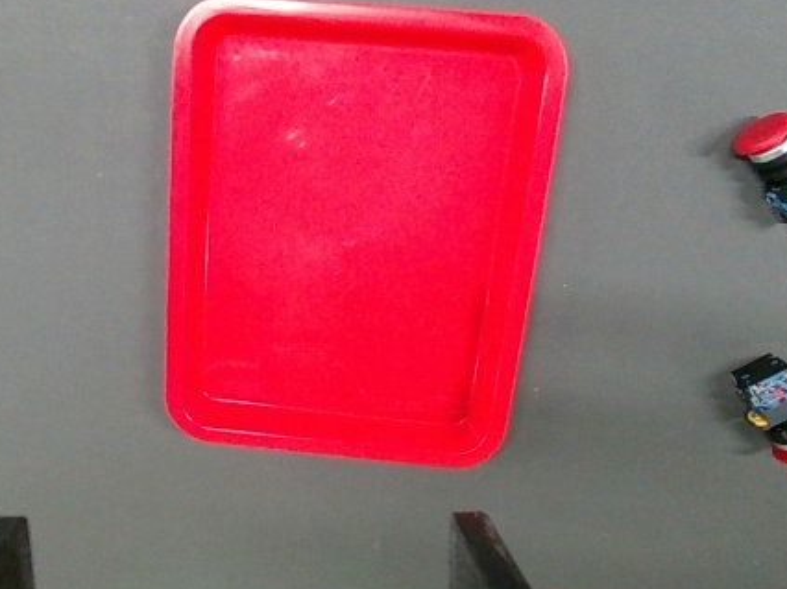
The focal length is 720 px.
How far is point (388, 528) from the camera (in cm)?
60.0
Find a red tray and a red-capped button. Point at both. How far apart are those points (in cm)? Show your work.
Red tray: at (363, 148), depth: about 51.7 cm
Red-capped button: at (769, 130), depth: about 47.3 cm
Difference in the image plane: about 26.7 cm
Depth difference = 51.7 - 47.3 = 4.4 cm
Straight-line distance = sqrt(difference in the image plane^2 + depth difference^2) = sqrt(26.7^2 + 4.4^2) = 27.1 cm
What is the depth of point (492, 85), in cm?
49.8
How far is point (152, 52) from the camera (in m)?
0.51
